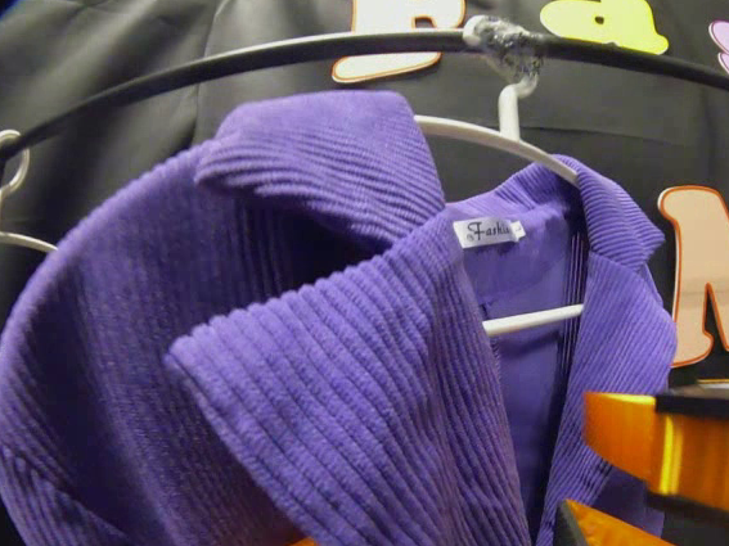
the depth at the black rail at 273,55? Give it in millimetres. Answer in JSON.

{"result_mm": 188}

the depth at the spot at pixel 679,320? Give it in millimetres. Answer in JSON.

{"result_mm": 439}

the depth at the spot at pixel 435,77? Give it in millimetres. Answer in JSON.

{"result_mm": 547}

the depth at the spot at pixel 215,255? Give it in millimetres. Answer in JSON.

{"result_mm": 85}

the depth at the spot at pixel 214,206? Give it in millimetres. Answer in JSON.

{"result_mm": 84}

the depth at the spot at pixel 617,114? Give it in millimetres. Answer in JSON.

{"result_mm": 482}

